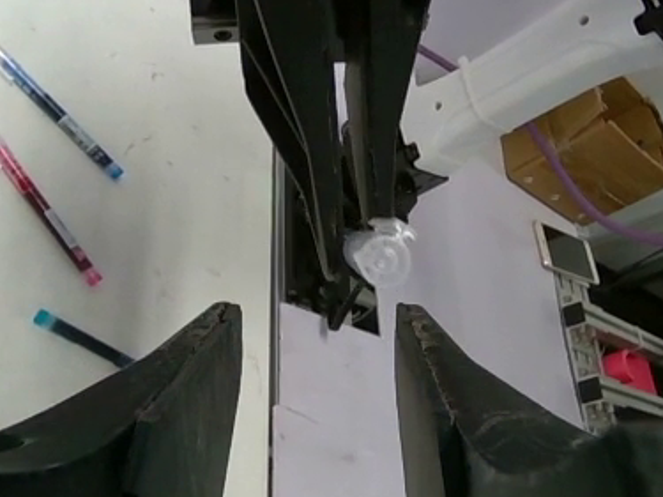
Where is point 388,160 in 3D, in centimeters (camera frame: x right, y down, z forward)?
(1.6, -2.5, 19.7)

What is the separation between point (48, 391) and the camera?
0.430 meters

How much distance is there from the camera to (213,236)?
57.1cm

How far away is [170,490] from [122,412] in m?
0.015

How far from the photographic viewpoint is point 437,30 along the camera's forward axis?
862mm

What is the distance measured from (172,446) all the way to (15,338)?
377mm

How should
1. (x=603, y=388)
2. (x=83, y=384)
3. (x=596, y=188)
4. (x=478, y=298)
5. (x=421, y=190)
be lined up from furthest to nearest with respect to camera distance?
(x=596, y=188) > (x=603, y=388) > (x=478, y=298) > (x=421, y=190) > (x=83, y=384)

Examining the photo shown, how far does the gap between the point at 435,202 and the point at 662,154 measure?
0.405m

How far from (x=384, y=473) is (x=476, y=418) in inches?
21.51

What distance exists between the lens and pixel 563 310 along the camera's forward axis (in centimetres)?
96.0

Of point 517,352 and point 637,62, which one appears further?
point 517,352

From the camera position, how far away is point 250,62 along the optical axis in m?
0.223

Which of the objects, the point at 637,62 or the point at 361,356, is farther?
the point at 361,356

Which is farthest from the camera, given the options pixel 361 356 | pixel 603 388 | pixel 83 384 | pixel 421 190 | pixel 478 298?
pixel 603 388

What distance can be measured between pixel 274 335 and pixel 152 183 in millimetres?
157

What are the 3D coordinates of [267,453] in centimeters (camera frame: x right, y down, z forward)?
(-4.8, 15.5, 52.6)

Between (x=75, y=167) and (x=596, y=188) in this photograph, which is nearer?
(x=75, y=167)

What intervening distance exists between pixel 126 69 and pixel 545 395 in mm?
599

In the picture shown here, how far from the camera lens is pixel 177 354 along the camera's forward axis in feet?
0.364

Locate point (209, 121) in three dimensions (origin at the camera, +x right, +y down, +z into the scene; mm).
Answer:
(-108, -113, 619)

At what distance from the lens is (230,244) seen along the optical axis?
580mm

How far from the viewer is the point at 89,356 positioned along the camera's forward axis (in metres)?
0.457

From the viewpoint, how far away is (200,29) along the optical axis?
225mm
